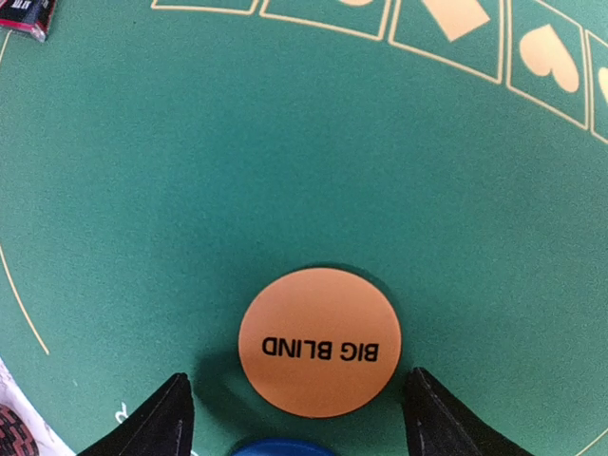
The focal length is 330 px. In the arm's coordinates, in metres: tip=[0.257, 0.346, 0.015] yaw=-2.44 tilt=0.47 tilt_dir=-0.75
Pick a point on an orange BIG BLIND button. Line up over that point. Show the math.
Orange BIG BLIND button: pixel (319, 336)
Where the gripper would land: (300, 391)
Offset right in the image: about 0.006 m
Offset up in the image: about 0.019 m
Image right, in the arm's axes = (cos(yaw), sin(yaw)) = (cos(-2.44), sin(-2.44)) = (-0.764, -0.645)
Image up, in the arm's axes = (-sin(yaw), cos(yaw)) = (0.645, -0.764)
Move = offset right * image right + offset up * image up = 0.006 * (-0.764, -0.645) + 0.019 * (0.645, -0.764) = (0.008, -0.018) m
New position = tip + move = (0.257, 0.346) + (0.008, -0.018) = (0.265, 0.328) m
Length of the move = sqrt(0.008^2 + (-0.018)^2) = 0.01970 m
Lined up already (within 0.02 m)? 0.01970 < 0.02, so yes
